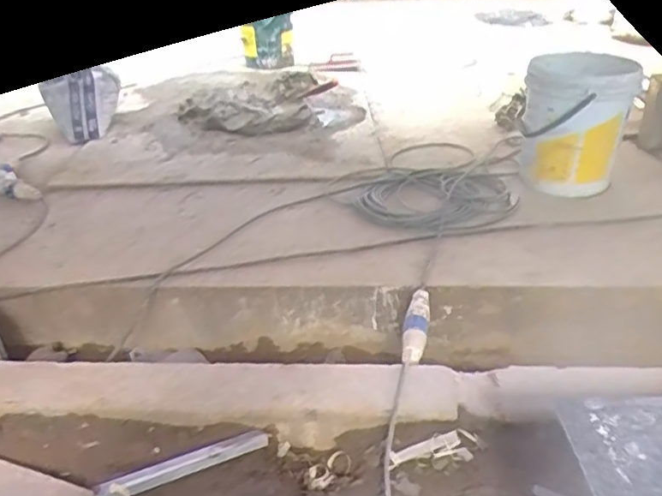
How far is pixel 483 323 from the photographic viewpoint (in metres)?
1.401

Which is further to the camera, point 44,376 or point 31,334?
point 31,334

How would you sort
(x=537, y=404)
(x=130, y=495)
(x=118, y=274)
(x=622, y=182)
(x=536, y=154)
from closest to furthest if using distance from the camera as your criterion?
(x=130, y=495)
(x=537, y=404)
(x=118, y=274)
(x=536, y=154)
(x=622, y=182)

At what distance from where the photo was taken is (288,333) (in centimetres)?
148.3

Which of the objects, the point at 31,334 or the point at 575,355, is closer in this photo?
the point at 575,355

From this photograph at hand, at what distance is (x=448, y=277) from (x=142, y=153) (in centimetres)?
157.0

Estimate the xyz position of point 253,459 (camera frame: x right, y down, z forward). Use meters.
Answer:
(-0.130, 0.354, 0.999)

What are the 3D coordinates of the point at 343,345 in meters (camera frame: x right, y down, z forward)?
(0.032, 0.240, 1.463)

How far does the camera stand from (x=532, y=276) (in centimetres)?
141.6

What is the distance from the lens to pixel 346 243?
152.2 centimetres

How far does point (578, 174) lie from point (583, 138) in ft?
0.378

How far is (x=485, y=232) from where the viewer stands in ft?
5.114

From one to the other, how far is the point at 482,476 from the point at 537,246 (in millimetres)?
724

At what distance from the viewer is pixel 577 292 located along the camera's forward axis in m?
1.323

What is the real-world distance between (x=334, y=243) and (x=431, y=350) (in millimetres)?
360

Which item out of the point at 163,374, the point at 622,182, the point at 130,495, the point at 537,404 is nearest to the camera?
the point at 130,495

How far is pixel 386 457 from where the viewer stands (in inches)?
38.33

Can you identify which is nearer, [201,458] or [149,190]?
[201,458]

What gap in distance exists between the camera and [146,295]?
1.450 m

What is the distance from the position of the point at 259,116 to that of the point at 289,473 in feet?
5.350

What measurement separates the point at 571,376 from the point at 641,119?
1475 millimetres

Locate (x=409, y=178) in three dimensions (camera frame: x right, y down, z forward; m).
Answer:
(0.245, -0.216, 1.851)

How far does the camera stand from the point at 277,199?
72.47 inches
